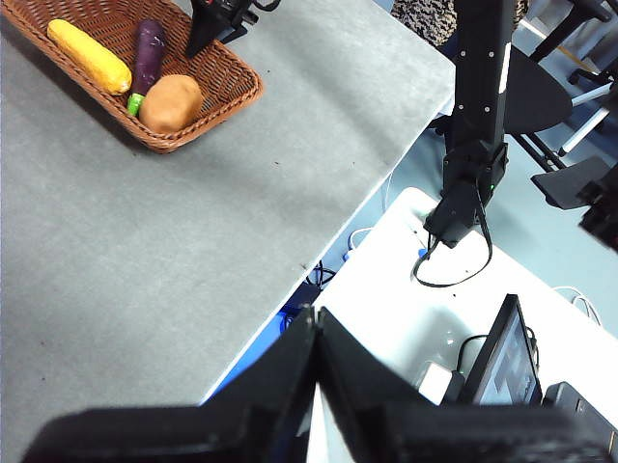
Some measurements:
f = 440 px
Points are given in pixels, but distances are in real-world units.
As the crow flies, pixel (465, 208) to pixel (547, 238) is 1679mm.
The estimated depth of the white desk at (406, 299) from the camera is 571mm.
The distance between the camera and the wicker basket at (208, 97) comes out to 600mm.
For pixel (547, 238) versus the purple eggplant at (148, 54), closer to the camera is the purple eggplant at (148, 54).
